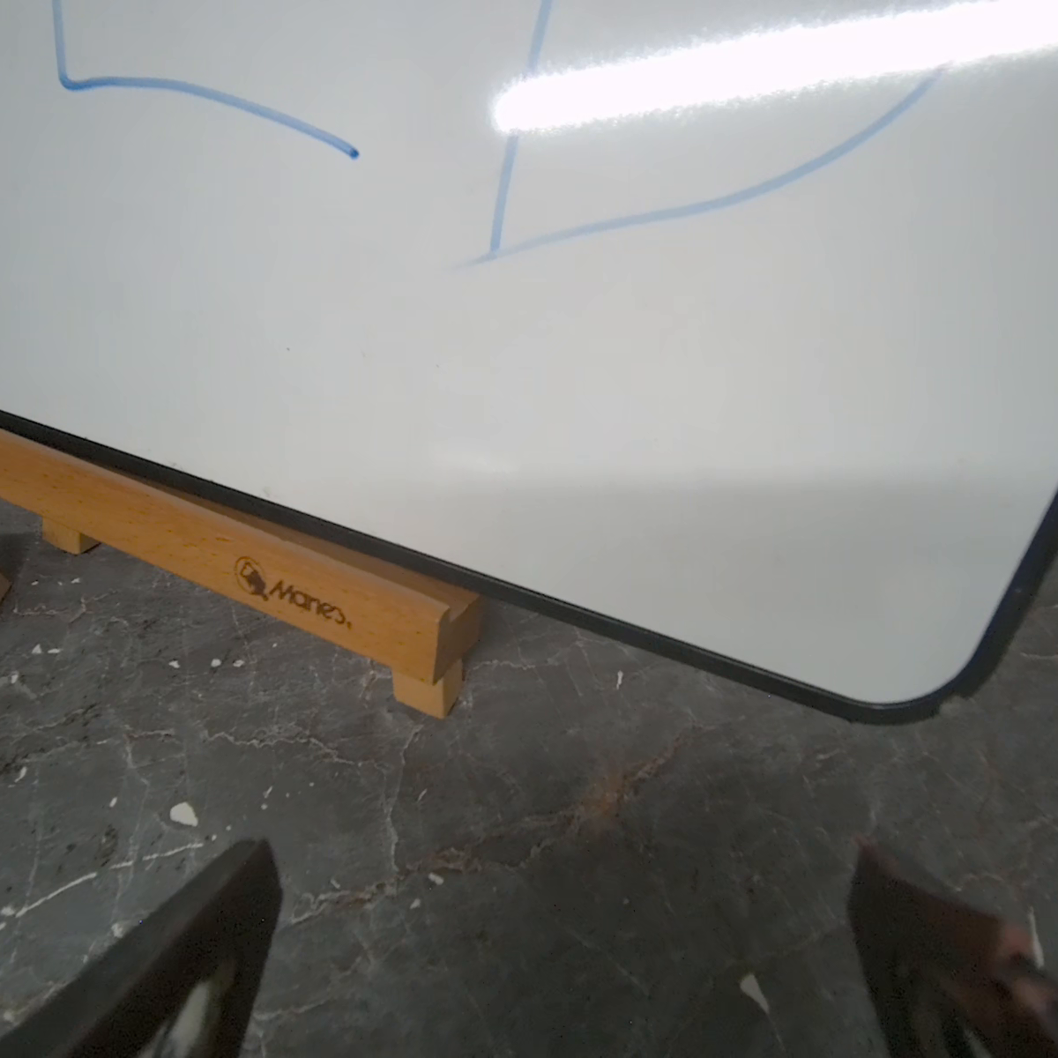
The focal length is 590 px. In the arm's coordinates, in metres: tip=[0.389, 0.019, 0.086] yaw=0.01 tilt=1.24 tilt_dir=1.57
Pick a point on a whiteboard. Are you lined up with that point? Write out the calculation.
Whiteboard: pixel (580, 368)
Going straight down, the gripper lands at: (562, 970)
Offset right in the picture ≈ -0.002 m
Offset up in the picture ≈ 0.091 m
Picture right, in the arm's axes = (cos(yaw), sin(yaw)) = (cos(0.01), sin(0.01)) = (1.000, 0.010)
Picture up, in the arm's axes = (-sin(yaw), cos(yaw)) = (-0.010, 1.000)
Move = offset right × picture right + offset up × picture up = -0.002 × (1.000, 0.010) + 0.091 × (-0.010, 1.000) = (-0.003, 0.091) m
New position = tip + move = (0.389, 0.019) + (-0.003, 0.091) = (0.386, 0.110) m
Distance to move = √((-0.003)² + 0.091²) = 0.091 m
Lined up (within 0.02 m)? 0.091 ≥ 0.02, so no
